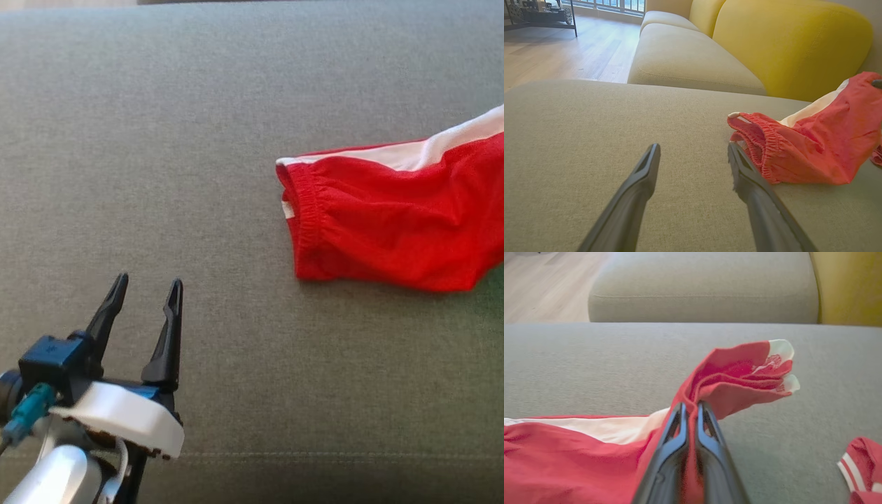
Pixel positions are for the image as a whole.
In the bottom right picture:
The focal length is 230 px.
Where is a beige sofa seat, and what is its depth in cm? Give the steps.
Pixel: (707, 263)
Edges: (608, 261), (812, 263)
Span in pixels = √((812 − 608)² + (263 − 261)²) = 204 px
Physical span ≈ 52.0 cm
Distance from the camera = focal length × physical span ÷ span in pixels = 230 × 52.0 ÷ 204 = 58.6 cm
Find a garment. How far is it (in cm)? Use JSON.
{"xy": [553, 467], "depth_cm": 20.0}
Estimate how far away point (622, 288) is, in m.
0.55
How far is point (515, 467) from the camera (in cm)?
19.4
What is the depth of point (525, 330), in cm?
43.4
